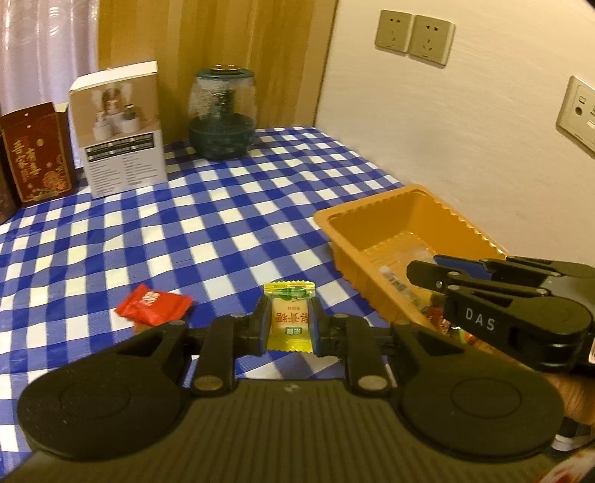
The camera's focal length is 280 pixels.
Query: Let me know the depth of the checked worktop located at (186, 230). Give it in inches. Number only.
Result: 13.5
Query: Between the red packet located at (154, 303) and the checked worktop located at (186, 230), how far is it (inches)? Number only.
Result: 5.2
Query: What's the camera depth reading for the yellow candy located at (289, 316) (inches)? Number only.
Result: 5.9
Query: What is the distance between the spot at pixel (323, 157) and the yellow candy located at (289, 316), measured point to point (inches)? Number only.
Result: 18.3
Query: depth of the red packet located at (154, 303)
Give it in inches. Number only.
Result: 9.1
